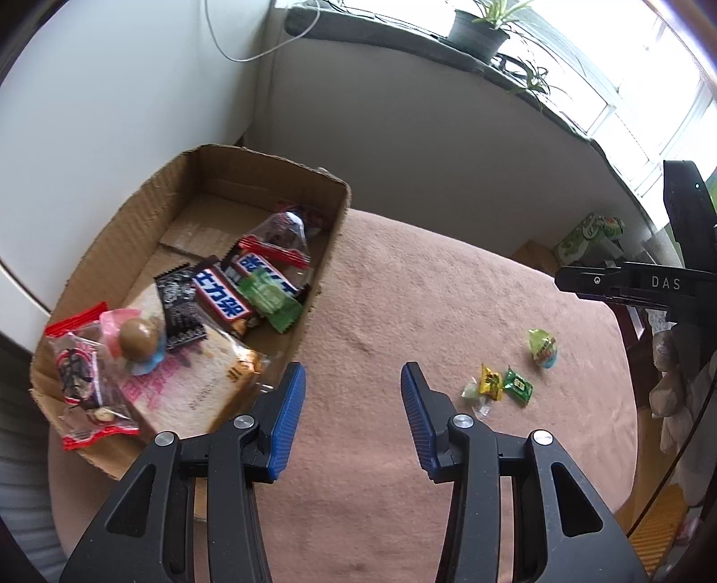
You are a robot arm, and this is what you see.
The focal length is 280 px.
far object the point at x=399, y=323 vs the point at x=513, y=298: The point at x=513, y=298.
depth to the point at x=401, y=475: 176 mm.
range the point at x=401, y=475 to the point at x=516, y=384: 152 mm.
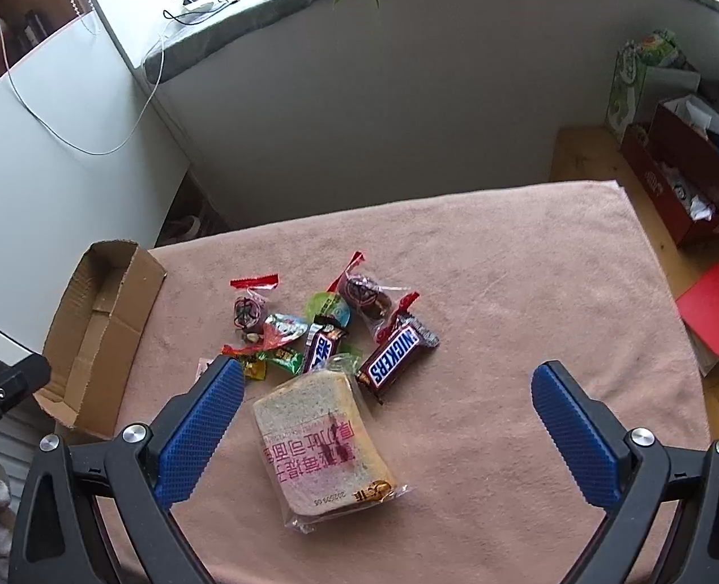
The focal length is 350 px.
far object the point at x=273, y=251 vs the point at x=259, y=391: The point at x=273, y=251.
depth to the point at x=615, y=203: 295 mm.
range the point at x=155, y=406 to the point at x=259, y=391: 144 mm.
